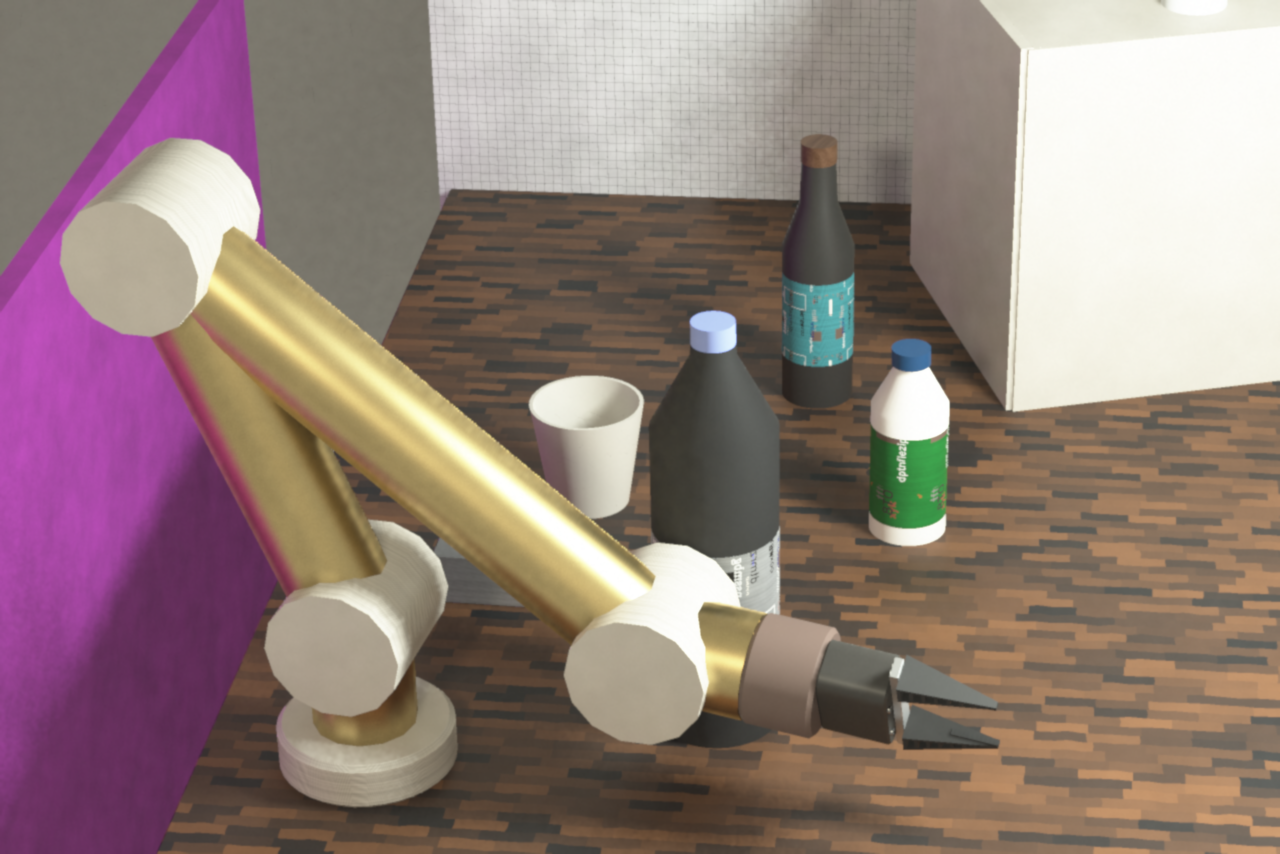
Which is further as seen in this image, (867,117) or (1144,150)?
(867,117)

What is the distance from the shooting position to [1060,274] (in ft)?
8.008

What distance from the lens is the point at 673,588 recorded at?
1955 millimetres

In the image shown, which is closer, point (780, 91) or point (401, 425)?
point (401, 425)

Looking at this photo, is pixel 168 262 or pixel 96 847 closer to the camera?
pixel 168 262

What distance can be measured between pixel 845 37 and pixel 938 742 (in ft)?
3.336

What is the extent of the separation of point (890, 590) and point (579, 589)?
0.392m

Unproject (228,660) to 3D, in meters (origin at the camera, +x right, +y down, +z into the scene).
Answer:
(-0.404, 0.229, 2.920)

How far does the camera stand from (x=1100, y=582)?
7.398ft

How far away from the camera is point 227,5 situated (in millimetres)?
2814

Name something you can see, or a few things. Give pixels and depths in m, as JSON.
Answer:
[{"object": "cup", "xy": [588, 440], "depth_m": 2.307}]

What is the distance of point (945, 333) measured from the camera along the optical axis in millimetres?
2623

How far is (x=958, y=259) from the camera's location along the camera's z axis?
2.588m

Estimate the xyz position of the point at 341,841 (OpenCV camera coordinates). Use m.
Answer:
(-0.200, 0.277, 1.990)

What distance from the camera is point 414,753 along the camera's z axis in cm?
201.7

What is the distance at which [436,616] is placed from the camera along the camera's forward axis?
6.698 ft

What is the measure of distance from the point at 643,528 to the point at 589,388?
125 mm

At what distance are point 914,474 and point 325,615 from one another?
1.744 ft
